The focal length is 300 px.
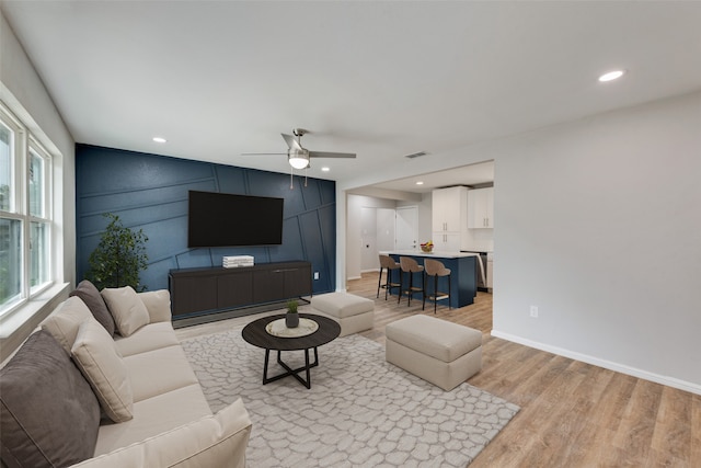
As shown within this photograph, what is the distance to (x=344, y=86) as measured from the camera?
2312 mm

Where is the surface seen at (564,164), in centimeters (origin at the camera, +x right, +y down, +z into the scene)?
(221, -71, 308)

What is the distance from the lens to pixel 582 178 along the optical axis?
2975 mm

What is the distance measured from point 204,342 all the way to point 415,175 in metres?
3.68

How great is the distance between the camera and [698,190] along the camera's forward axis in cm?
241

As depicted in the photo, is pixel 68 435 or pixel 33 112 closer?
pixel 68 435

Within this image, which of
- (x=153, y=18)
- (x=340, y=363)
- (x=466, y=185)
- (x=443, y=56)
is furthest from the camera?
(x=466, y=185)

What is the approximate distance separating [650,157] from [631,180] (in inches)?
8.7

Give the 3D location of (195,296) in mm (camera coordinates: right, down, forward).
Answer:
(-2192, 883, 4219)

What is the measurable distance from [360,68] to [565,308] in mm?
3074

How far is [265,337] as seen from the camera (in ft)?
8.24

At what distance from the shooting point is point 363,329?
378cm

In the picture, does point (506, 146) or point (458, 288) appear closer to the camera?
point (506, 146)

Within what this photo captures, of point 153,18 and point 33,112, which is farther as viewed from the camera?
point 33,112

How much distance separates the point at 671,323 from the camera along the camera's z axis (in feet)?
8.27

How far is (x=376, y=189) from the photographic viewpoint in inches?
290

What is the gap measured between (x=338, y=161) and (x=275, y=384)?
325 centimetres

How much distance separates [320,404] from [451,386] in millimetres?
1061

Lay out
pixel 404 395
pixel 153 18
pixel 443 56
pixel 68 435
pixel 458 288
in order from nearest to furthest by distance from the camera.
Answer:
1. pixel 68 435
2. pixel 153 18
3. pixel 443 56
4. pixel 404 395
5. pixel 458 288

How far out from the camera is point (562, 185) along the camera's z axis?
10.2 feet

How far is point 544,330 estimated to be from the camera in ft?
10.7

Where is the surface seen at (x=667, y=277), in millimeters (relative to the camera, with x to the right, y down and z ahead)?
(2701, 373, 2541)

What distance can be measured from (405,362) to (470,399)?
0.61m
